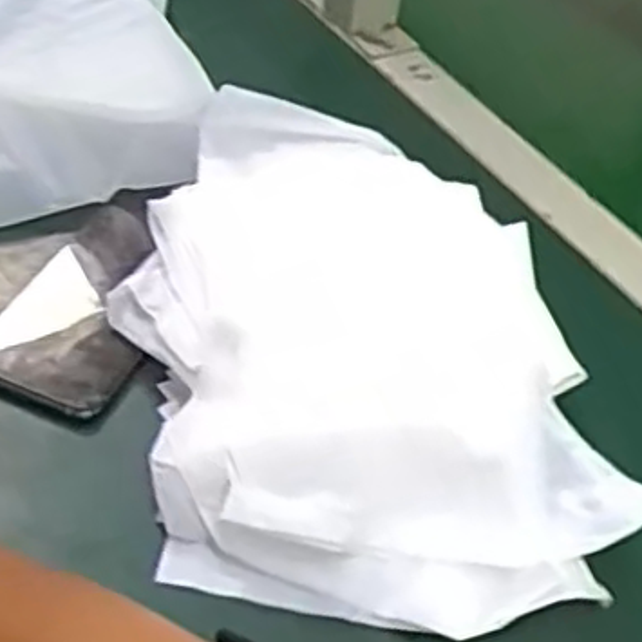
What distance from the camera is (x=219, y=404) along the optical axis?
1.649ft

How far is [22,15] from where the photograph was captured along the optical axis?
2.395 ft

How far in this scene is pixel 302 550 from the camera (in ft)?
1.52

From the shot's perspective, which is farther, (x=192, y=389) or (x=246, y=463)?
(x=192, y=389)

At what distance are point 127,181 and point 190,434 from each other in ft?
0.67

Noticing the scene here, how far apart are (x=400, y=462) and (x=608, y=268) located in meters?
0.25

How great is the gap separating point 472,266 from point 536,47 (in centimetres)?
103.1

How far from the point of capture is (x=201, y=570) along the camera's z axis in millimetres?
468

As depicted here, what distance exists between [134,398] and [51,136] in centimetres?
18.7

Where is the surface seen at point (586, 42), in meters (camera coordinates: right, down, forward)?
(0.341, -0.357, 1.407)

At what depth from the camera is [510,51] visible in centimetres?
155.8

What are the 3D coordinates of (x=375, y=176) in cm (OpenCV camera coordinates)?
(3.1, -8.2, 62.5)

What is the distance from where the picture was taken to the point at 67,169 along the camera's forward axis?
0.63 m

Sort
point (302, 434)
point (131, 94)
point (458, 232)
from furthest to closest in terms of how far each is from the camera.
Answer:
point (131, 94), point (458, 232), point (302, 434)

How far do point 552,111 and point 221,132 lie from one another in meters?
1.05

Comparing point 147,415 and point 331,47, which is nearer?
point 147,415

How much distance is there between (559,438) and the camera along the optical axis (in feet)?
1.63

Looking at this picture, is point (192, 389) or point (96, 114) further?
point (96, 114)

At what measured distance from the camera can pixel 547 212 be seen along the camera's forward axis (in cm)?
68.6

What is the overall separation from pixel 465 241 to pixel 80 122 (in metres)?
0.24

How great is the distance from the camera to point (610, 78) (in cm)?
141.5

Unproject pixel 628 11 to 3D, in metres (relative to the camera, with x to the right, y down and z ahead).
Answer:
(0.374, -0.376, 1.337)

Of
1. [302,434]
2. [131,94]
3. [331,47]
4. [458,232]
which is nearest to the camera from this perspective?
[302,434]
